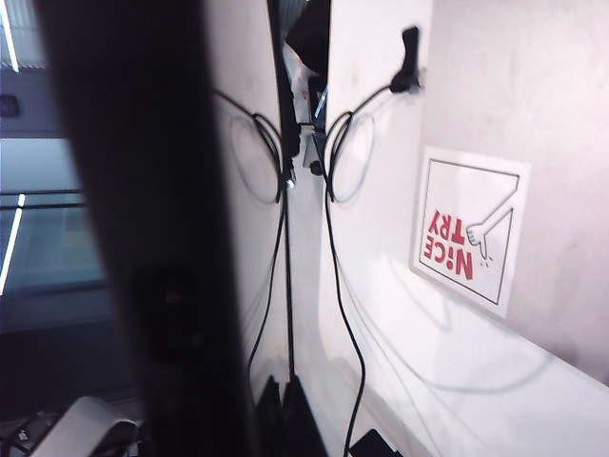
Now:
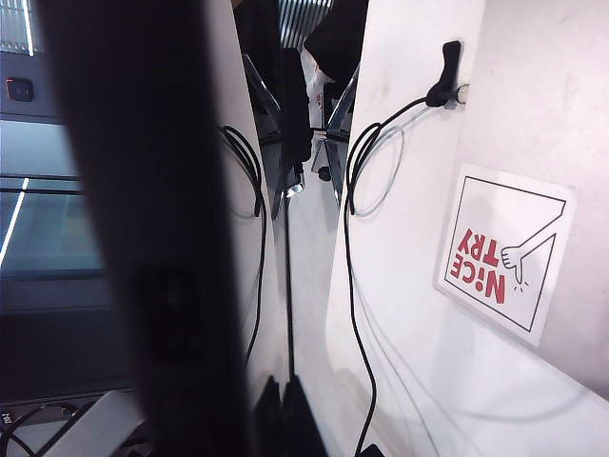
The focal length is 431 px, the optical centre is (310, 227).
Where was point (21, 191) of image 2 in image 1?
[17, 208]
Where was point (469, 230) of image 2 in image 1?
[437, 211]
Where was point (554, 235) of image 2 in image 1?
[511, 210]
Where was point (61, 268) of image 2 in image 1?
[64, 281]
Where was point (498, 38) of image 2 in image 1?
[448, 21]
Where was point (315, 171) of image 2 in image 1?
[307, 166]
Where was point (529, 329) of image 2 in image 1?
[497, 302]
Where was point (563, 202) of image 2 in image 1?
[517, 177]
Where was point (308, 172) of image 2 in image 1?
[300, 167]
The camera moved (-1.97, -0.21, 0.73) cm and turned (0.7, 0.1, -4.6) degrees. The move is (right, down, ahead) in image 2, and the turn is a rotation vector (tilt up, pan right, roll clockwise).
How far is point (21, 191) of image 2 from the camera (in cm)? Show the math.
Same point in image 1: (17, 208)
Lens distortion: small
Corrected for the turn = (17, 208) rotated by (-0.7, -0.1, 4.6) degrees = (18, 190)
Shift in x = 18 - 21 = -3 px, too small to triangulate
Depth by eye: about 334.7 cm
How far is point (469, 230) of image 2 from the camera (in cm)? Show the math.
Same point in image 1: (437, 211)
Lens distortion: small
Corrected for the turn = (437, 211) rotated by (-0.7, -0.1, 4.6) degrees = (437, 226)
Shift in x = 437 - 469 = -32 px
Pixels from centre = 437 - 310 = 127 px
Depth = (focal length * move right - pixels from centre * move ahead) / shift = (431 * (-1.97) - 127 * 0.73) / (-32) = (-849.07 - 92.71) / (-32) = -941.78 / (-32) = 29.4 cm
